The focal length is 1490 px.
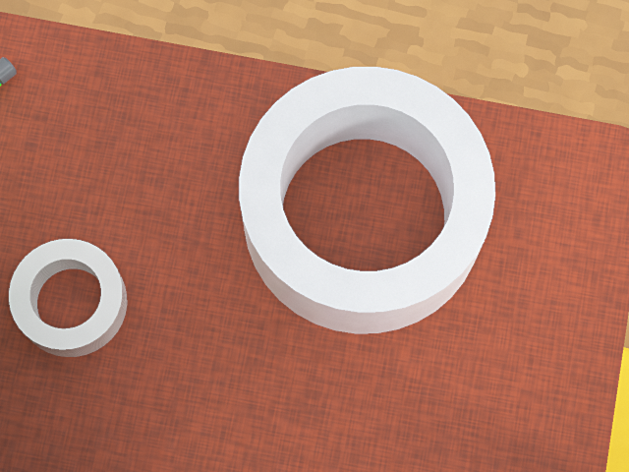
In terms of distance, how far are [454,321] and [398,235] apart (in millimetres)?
48

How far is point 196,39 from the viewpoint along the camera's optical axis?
153.8 cm

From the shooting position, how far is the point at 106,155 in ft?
2.311

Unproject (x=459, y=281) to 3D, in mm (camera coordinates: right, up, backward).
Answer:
(64, -20, -663)

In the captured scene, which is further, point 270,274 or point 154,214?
point 154,214

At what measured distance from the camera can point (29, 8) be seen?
154.6 cm

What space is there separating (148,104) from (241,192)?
0.088 m

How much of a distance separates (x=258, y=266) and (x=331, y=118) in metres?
0.074

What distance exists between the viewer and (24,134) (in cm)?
70.7

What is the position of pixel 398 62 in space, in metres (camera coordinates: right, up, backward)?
(0.086, 0.178, -1.532)

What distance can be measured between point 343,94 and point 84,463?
0.201m

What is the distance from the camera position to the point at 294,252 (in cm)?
64.3

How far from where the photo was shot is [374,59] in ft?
5.029

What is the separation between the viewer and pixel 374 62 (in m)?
1.532

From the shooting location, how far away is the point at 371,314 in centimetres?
64.1

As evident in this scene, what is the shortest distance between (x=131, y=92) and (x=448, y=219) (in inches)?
6.72

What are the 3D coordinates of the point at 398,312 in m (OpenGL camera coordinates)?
(0.036, -0.033, -0.645)

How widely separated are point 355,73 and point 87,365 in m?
0.179

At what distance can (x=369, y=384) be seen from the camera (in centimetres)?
67.7
